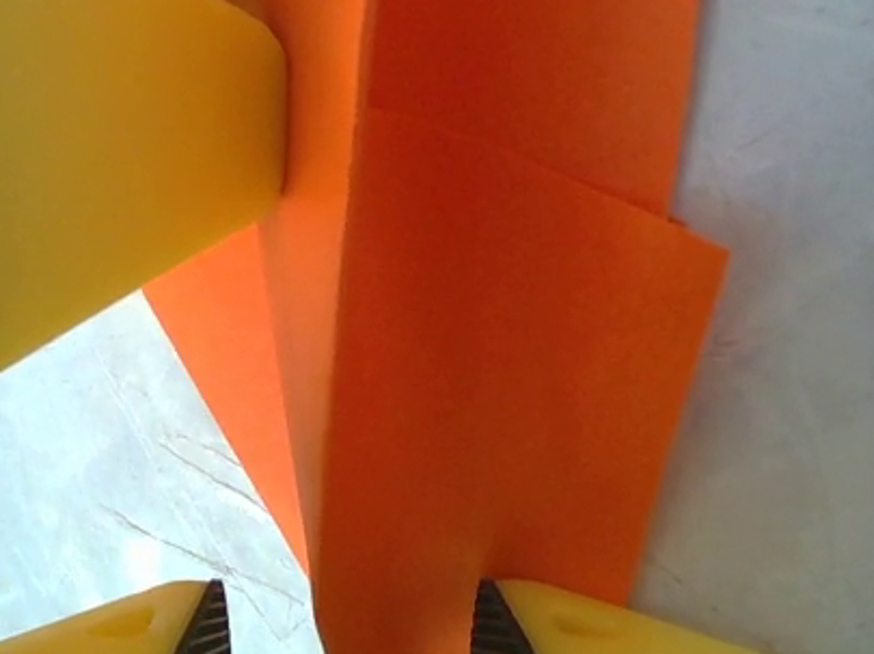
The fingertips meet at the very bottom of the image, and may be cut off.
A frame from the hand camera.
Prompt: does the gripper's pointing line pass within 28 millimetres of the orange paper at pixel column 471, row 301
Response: no

